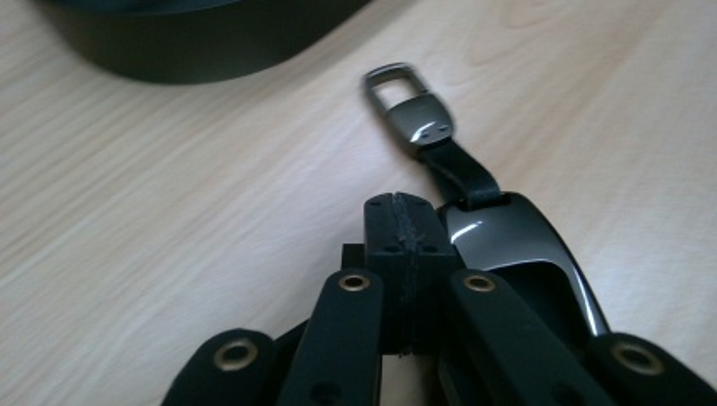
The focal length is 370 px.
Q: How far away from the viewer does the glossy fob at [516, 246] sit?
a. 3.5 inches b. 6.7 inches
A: a
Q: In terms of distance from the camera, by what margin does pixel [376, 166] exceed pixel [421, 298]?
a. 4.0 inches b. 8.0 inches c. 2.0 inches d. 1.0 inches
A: c
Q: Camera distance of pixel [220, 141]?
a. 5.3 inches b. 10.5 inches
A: a
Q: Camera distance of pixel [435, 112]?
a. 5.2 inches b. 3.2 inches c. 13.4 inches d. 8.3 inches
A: a
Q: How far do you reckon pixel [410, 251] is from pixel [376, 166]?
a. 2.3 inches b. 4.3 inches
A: a
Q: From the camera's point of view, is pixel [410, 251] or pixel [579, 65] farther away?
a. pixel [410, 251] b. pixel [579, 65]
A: b
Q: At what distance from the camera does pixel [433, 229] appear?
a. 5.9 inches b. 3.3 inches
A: b
